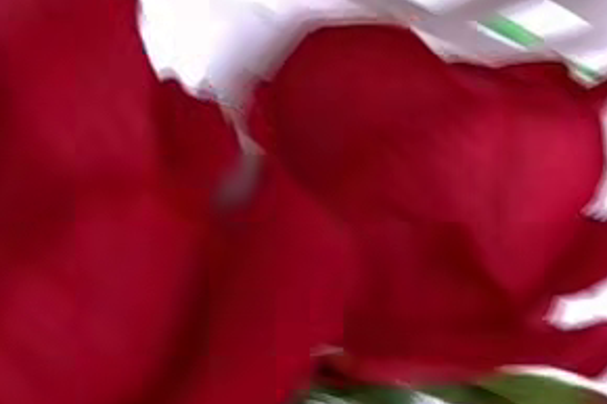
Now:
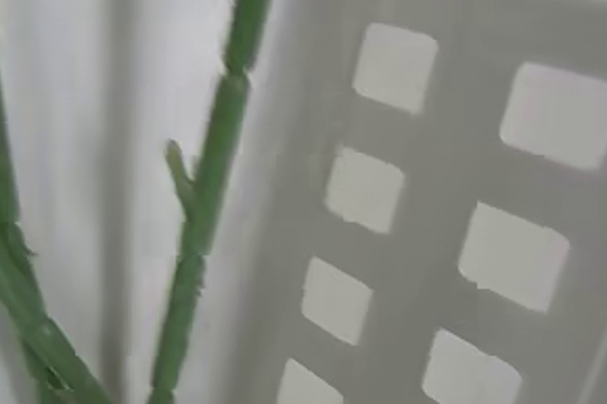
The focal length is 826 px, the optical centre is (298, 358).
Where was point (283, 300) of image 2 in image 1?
out of view
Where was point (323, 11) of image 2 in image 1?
out of view
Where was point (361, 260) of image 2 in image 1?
out of view
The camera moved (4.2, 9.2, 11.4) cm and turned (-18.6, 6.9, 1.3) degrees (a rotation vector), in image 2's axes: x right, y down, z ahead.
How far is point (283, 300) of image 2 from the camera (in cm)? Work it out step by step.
In image 1: out of view, so can't triangulate
Estimated depth ≈ 18.7 cm
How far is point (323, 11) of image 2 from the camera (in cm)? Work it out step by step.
In image 1: out of view, so can't triangulate
Estimated depth ≈ 16.5 cm
